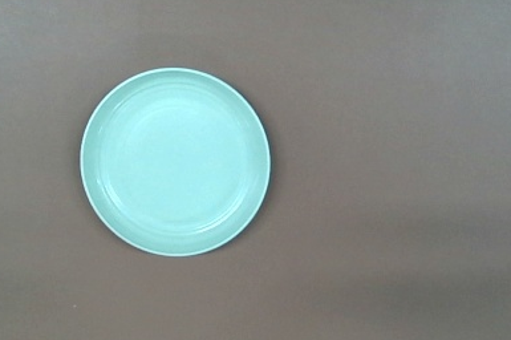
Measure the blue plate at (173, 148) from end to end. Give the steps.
Real size ≈ 19.8 cm
Edges: (108, 94), (242, 229)
Apparent size = sqrt((242 - 108)^2 + (229 - 94)^2) = 190 px
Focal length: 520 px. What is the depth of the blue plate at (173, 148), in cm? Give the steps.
Distance = focal length * real size / apparent size = 520 * 19.8 / 190 = 54.2 cm
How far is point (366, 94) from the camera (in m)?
0.542
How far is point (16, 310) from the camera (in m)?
0.603
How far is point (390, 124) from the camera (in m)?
0.547
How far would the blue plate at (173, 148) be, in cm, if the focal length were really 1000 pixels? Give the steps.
Distance = focal length * real size / apparent size = 1000 * 19.8 / 190 = 104.2 cm
